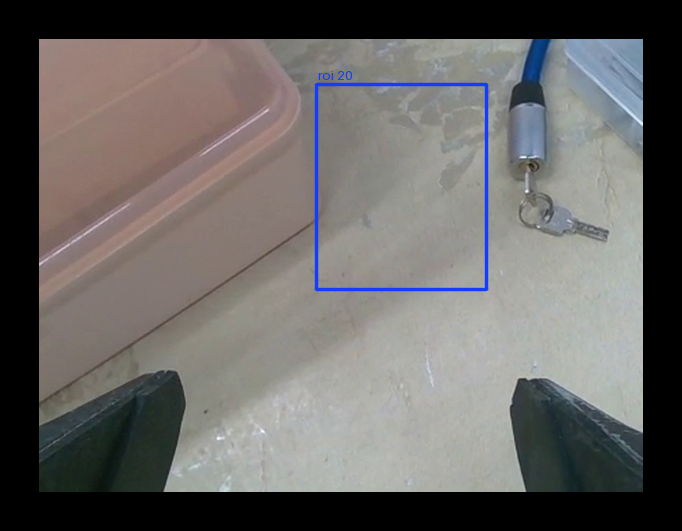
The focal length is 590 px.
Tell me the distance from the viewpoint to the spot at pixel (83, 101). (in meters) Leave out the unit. 0.239
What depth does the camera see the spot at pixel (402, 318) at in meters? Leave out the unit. 0.344
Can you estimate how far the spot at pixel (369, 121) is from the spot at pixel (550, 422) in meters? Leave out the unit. 0.323
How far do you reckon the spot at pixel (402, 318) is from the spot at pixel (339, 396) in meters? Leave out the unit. 0.058
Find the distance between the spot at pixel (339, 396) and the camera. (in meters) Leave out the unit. 0.333
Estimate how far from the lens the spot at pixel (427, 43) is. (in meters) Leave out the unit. 0.426
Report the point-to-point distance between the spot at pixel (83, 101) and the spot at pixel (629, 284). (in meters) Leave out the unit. 0.284
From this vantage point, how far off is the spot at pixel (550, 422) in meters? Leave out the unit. 0.115
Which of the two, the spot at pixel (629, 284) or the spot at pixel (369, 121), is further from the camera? spot at pixel (369, 121)
